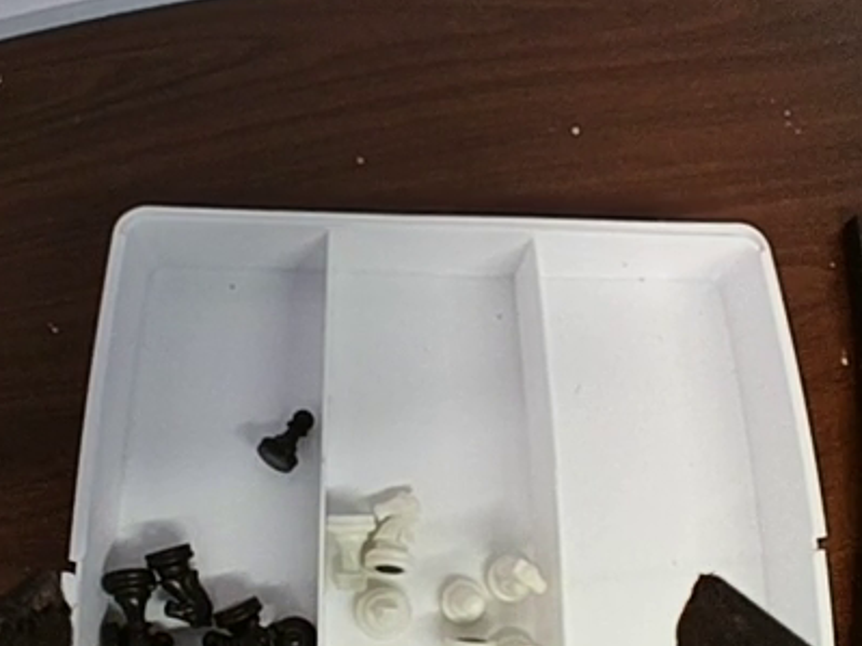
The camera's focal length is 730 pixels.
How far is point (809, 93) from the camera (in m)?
0.385
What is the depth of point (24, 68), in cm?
36.0
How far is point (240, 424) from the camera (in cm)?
27.1
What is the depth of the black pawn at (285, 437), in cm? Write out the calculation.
True span: about 2.4 cm
Endpoints: (271, 467), (299, 411)
Span in pixels = sqrt((299 - 271)^2 + (467 - 411)^2) = 63 px
Depth = focal length * true span / span in pixels = 730 * 2.4 / 63 = 27.8 cm
